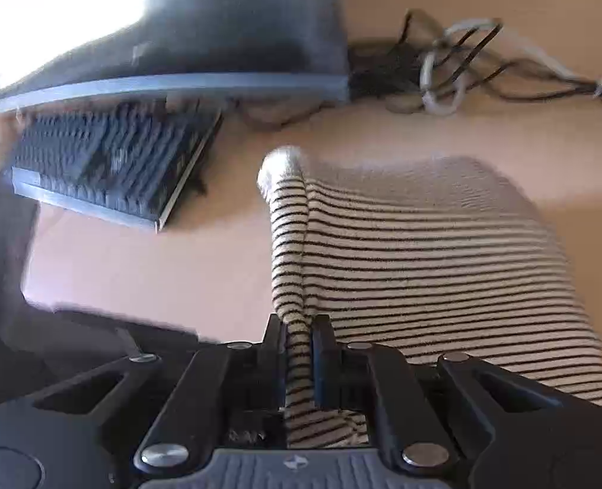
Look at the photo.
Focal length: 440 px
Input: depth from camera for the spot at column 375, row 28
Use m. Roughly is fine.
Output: 0.42 metres
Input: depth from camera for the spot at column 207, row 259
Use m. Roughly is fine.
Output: 0.36 metres
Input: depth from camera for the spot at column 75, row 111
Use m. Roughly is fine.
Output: 0.55 metres
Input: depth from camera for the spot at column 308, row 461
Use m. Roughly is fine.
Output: 0.06 metres
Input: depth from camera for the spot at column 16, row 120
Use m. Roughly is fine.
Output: 0.66 metres
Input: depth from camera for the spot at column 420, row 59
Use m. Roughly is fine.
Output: 0.38 metres
